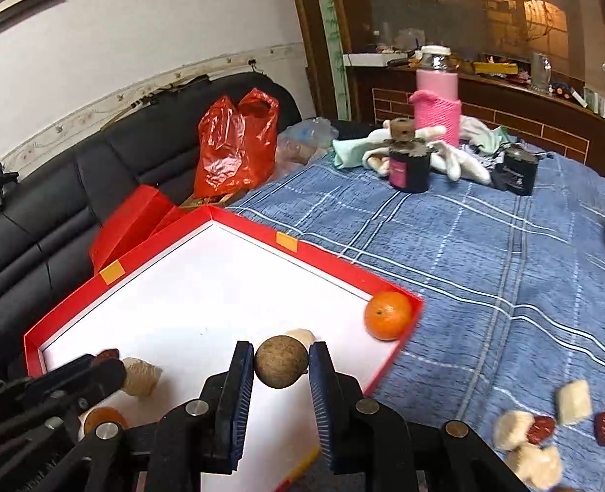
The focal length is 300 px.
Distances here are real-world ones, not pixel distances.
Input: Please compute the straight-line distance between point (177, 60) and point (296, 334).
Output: 1.449 m
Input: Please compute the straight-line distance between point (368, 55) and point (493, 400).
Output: 1.348 m
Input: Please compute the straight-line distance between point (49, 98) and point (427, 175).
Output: 1.329 m
